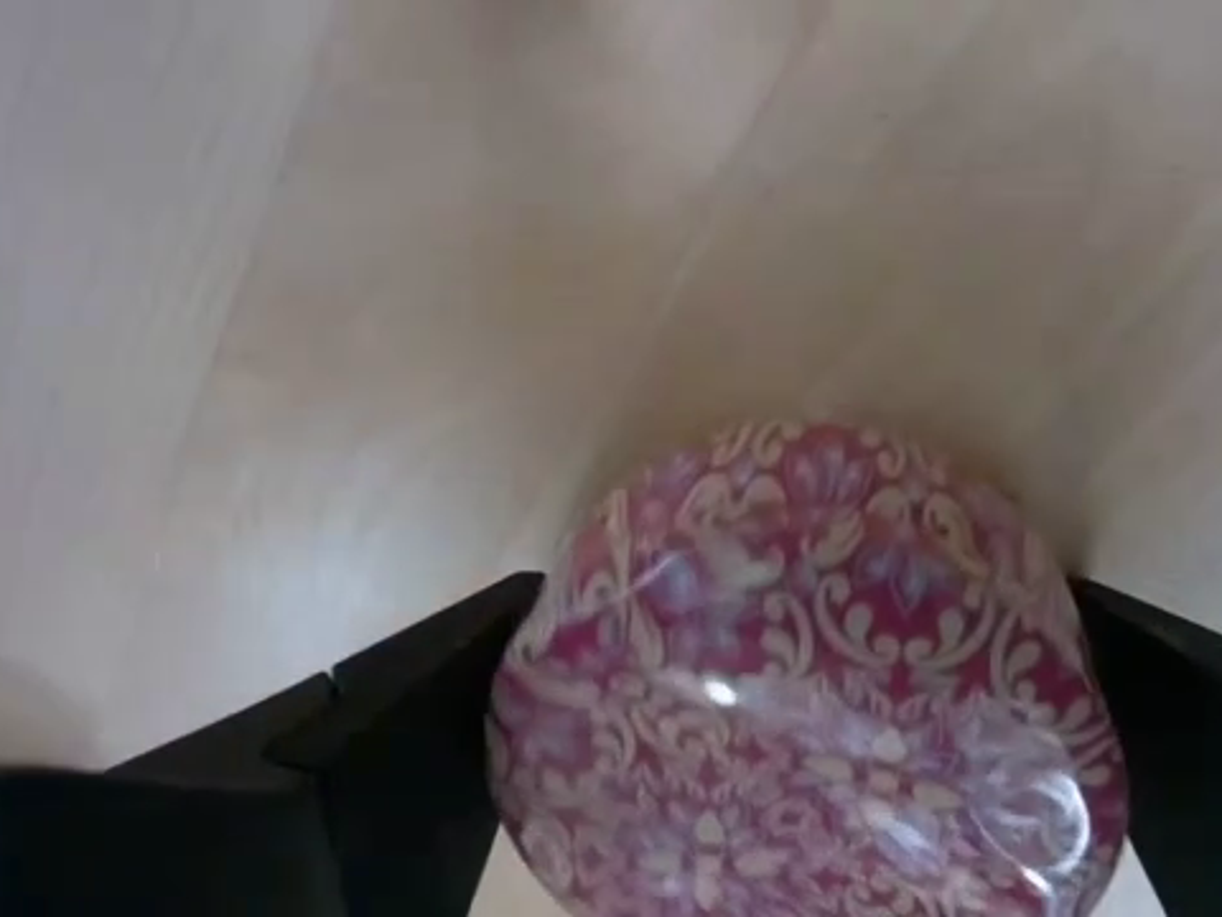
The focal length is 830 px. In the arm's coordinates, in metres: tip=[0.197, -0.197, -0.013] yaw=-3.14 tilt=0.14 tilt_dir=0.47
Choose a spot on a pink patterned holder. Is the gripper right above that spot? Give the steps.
Pink patterned holder: at (803, 737)
Where the gripper would land: (799, 611)
Gap right in the image ≈ 0.002 m
Gap up in the image ≈ 0.008 m (measured parallel to the ground, though from here the point appears below the landing spot)
Image right, in the arm's axes = (cos(yaw), sin(yaw)) = (cos(-3.14), sin(-3.14)) = (-1.000, -0.002)
Image up, in the arm's axes = (-sin(yaw), cos(yaw)) = (0.002, -1.000)
Move = gap right × image right + gap up × image up = 0.002 × (-1.000, -0.002) + 0.008 × (0.002, -1.000) = (-0.002, -0.008) m
New position = tip + move = (0.197, -0.197) + (-0.002, -0.008) = (0.195, -0.205) m
Length of the move = √((-0.002)² + (-0.008)²) = 0.008 m
Lined up (within 0.02 m)? 0.008 < 0.02, so yes
